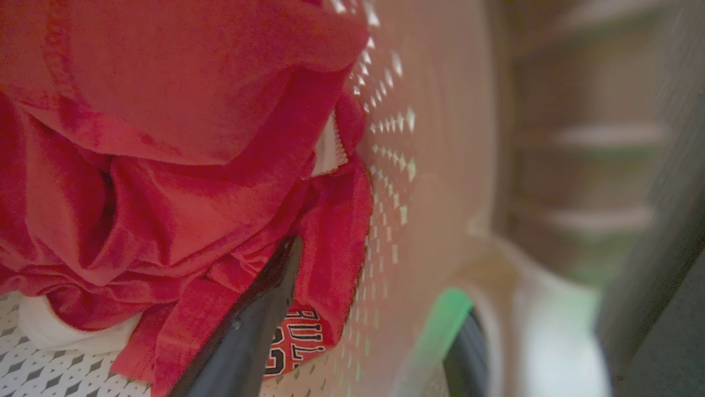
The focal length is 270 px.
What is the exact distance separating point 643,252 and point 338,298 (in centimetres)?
19.8

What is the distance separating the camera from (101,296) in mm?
138

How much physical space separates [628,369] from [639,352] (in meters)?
0.01

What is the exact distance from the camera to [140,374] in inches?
5.36

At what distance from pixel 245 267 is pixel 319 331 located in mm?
56

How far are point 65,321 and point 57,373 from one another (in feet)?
0.10

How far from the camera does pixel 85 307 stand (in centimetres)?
13.6

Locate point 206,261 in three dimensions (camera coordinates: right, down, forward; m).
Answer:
(-0.067, 0.030, 0.124)

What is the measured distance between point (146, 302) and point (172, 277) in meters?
0.02

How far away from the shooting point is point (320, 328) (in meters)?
0.15

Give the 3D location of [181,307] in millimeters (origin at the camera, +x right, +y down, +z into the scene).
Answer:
(-81, 53, 128)

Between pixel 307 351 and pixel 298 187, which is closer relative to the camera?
pixel 298 187

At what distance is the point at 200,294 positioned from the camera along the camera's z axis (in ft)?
0.43

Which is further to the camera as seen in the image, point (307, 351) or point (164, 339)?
point (307, 351)

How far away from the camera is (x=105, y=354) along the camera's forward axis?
14.3 cm

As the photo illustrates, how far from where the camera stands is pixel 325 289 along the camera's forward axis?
0.13 metres

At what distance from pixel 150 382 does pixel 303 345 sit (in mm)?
81

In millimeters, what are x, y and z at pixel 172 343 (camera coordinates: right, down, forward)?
(-83, 68, 124)

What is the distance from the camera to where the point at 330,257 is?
13.3cm

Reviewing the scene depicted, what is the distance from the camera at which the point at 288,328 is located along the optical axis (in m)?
0.15
